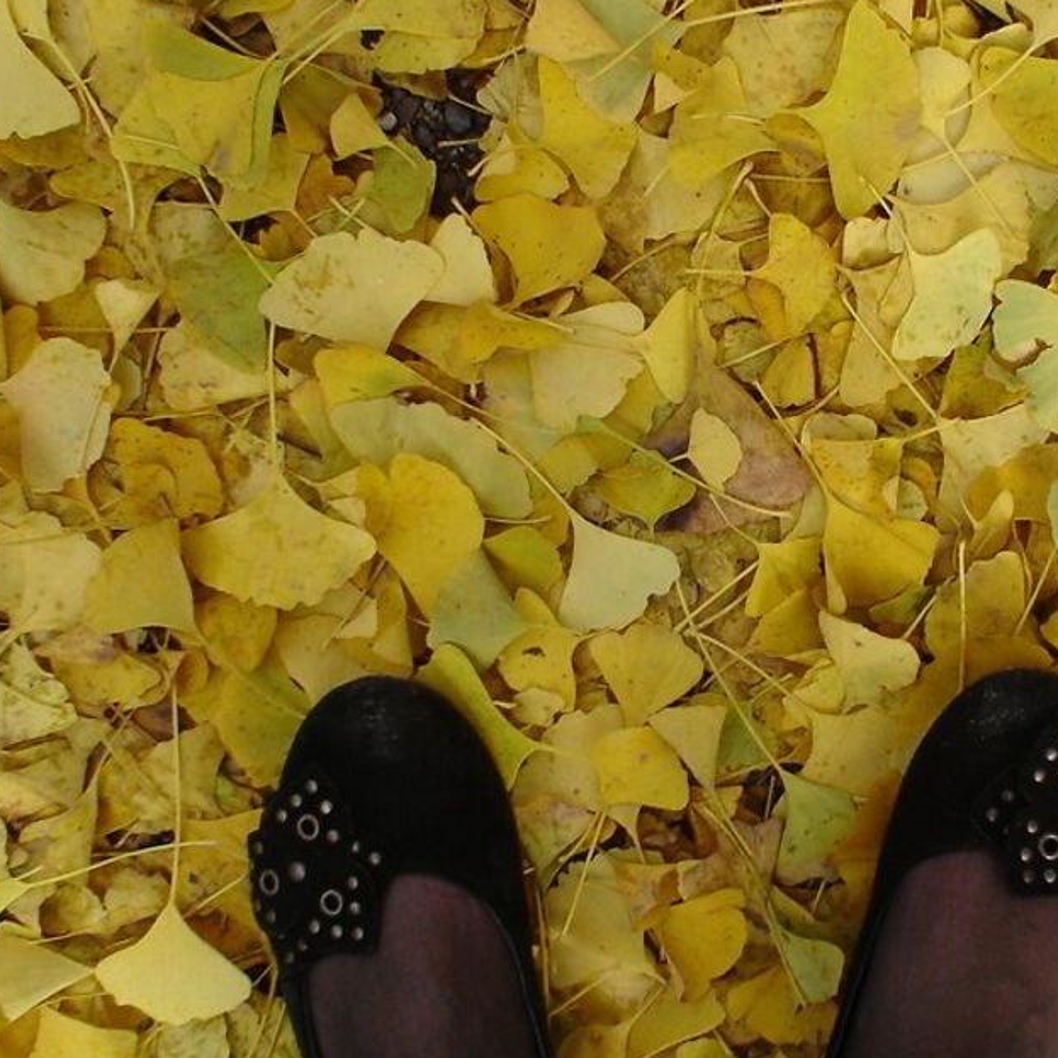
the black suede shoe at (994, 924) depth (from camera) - 21 inches
